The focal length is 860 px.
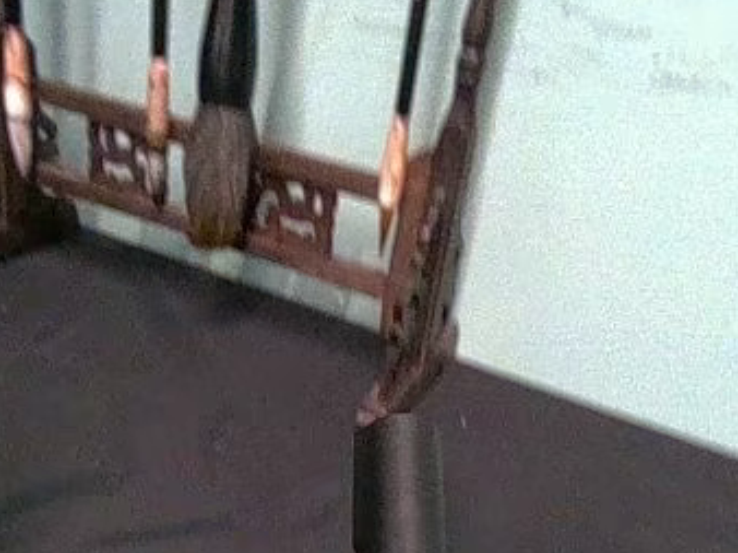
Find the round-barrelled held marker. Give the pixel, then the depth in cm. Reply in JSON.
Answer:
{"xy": [409, 499], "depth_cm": 16.1}

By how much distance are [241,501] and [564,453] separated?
149mm

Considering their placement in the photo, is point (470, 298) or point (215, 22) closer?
point (215, 22)

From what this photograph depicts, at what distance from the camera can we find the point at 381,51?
41.9 cm

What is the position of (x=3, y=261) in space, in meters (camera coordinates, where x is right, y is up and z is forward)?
(-0.207, 0.008, 0.487)

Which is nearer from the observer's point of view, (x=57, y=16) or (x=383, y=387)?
(x=383, y=387)

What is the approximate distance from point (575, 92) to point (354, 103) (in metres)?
0.111

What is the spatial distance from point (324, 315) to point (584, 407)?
0.485 feet

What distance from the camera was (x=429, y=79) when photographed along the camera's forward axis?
0.413 meters

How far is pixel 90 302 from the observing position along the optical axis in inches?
18.10

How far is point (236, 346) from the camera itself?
43.8 cm

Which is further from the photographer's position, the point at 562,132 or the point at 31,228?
the point at 31,228

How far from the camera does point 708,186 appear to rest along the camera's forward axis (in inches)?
14.60

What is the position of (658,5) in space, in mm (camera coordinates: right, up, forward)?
(118, 110, 356)

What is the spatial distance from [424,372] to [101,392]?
15.0 cm

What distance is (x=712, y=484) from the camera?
0.379 m

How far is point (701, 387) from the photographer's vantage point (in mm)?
401

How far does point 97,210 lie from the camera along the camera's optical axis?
21.09 inches
